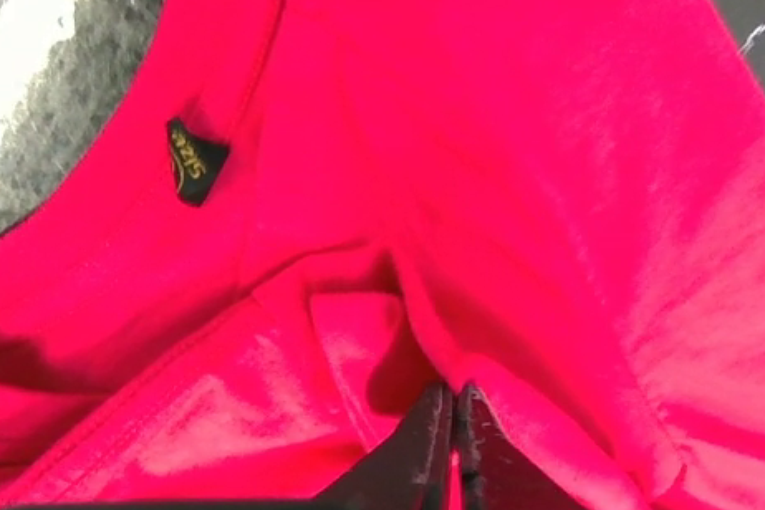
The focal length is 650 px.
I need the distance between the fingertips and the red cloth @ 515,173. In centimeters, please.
Measured at the fingertips, my distance to the red cloth @ 515,173 is 7.0 cm.
